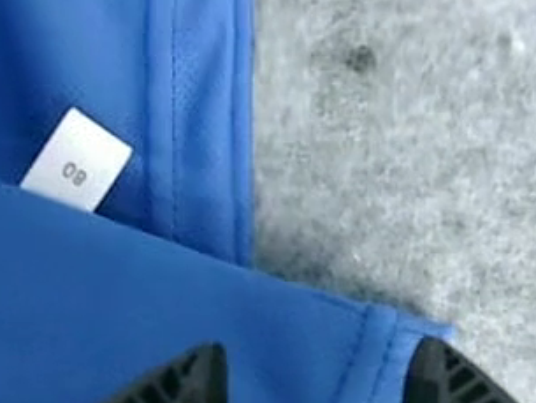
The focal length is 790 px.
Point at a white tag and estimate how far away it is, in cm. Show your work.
Position in the image: (78, 161)
Opposite edges: (44, 145), (110, 188)
Size in pixels = √((110 − 44)² + (188 − 145)²) = 79 px
Physical size ≈ 1.6 cm
Depth = focal length × physical size ÷ size in pixels = 790 × 1.6 ÷ 79 = 16.0 cm
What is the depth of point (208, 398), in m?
0.120
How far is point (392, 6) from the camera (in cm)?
16.7
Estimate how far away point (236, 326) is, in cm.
14.2
